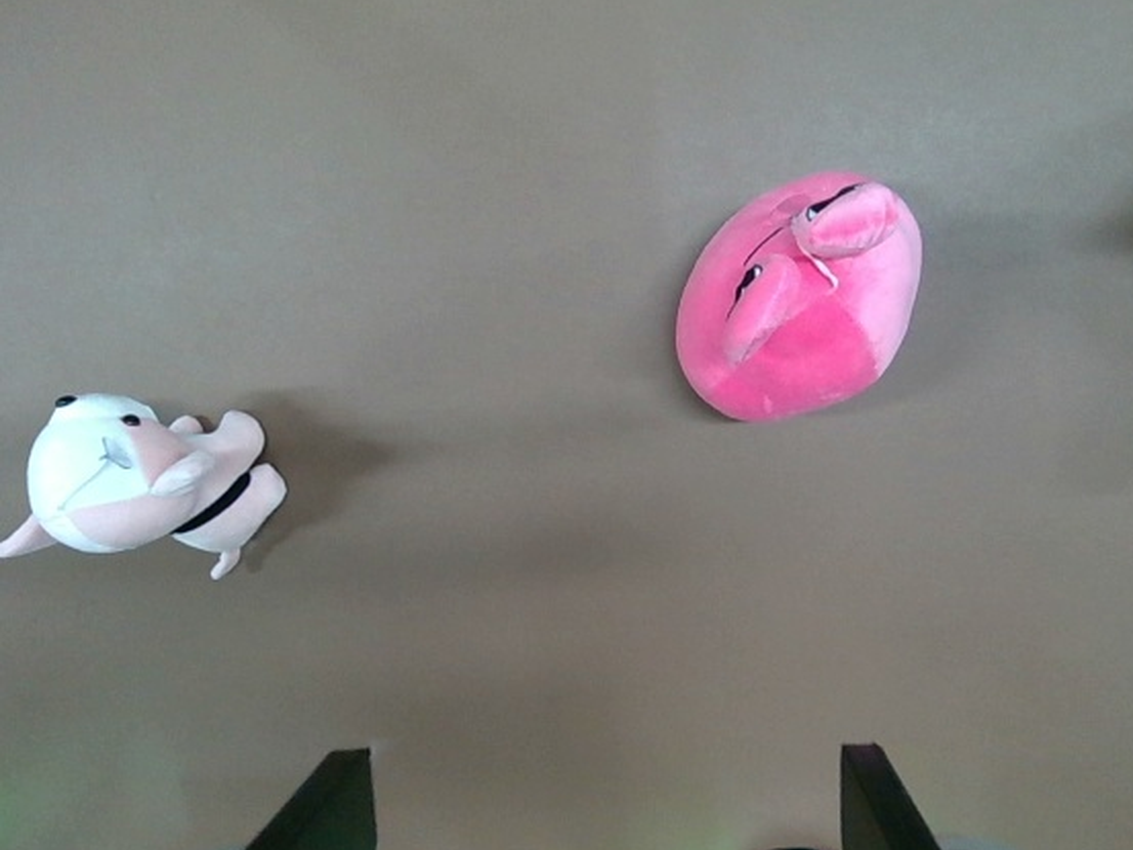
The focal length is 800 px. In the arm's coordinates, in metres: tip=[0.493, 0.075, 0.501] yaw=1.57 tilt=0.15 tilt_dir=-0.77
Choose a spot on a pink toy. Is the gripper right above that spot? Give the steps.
Pink toy: pixel (800, 298)
Where the gripper would land: (706, 405)
Error right in the image: about 0.062 m
Error up in the image: about 0.088 m
Image right, in the arm's axes = (cos(yaw), sin(yaw)) = (cos(1.57), sin(1.57)) = (0.001, 1.000)
Image up, in the arm's axes = (-sin(yaw), cos(yaw)) = (-1.000, 0.001)
Move = error right * image right + error up * image up = 0.062 * (0.001, 1.000) + 0.088 * (-1.000, 0.001) = (-0.088, 0.062) m
Goal = tip + move = (0.493, 0.075) + (-0.088, 0.062) = (0.405, 0.137) m
Length of the move = sqrt((-0.088)^2 + 0.062^2) = 0.108 m
Lined up (within 0.02 m)? 0.108 >= 0.02, so no
